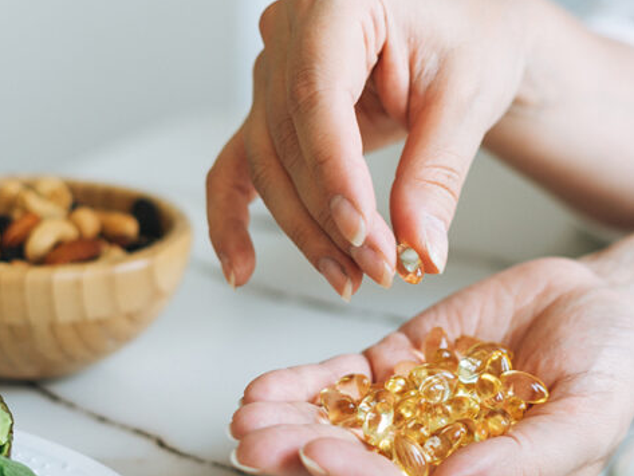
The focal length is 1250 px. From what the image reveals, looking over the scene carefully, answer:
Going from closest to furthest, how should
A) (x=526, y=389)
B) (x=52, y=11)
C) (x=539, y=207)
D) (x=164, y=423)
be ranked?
(x=526, y=389), (x=164, y=423), (x=539, y=207), (x=52, y=11)

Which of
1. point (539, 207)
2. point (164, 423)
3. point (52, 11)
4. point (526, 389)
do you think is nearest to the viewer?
point (526, 389)

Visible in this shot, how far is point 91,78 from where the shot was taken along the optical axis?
255cm

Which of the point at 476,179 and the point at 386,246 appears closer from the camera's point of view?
the point at 386,246

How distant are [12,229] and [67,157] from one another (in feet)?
5.47

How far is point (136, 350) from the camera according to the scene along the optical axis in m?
1.03

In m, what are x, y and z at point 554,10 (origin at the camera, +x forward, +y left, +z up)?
(1.00, -0.19, 0.18)

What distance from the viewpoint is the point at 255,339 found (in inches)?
41.5

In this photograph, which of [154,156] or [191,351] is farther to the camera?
[154,156]

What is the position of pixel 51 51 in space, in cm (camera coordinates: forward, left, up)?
(254, 52, 37)

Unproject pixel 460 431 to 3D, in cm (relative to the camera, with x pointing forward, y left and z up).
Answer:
(71, -8, -11)

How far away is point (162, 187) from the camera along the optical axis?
1.46 m

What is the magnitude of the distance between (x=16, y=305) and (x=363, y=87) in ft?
0.91

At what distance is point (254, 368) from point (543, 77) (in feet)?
1.08

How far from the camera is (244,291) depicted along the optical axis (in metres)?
1.16

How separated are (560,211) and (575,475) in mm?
687

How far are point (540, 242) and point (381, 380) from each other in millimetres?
529

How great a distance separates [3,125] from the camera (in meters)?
2.60

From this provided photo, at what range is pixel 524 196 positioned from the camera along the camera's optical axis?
1454mm

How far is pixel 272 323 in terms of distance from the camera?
109 cm

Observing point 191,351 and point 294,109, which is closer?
point 294,109

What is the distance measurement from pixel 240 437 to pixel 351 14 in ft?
0.93

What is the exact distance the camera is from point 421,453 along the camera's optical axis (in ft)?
2.25
